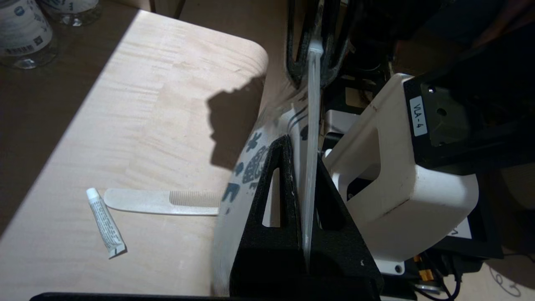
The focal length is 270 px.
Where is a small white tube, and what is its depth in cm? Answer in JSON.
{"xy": [110, 234], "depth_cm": 25.2}
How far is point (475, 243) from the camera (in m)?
0.41
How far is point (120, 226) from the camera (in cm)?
26.7
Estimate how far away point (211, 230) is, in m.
0.29
